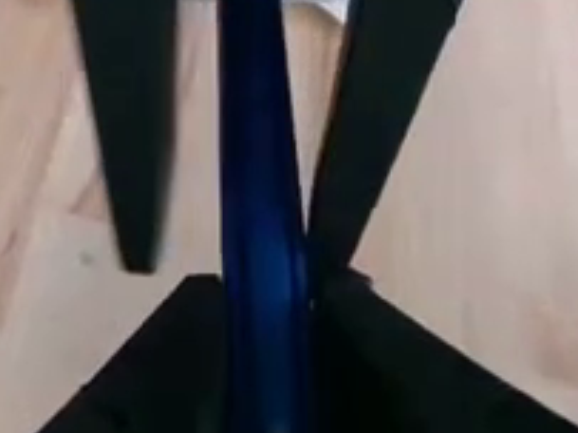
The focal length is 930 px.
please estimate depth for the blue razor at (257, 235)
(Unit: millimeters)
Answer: Somewhere near 107 mm.
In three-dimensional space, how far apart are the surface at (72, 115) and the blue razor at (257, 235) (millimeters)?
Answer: approx 242 mm
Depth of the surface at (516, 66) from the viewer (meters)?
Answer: I'd say 0.433 m.
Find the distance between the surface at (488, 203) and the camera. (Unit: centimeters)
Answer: It's 37.9 cm away.
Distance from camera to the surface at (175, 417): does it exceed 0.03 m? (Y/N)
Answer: Y.
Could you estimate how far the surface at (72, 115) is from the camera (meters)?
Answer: It's 0.333 m away.
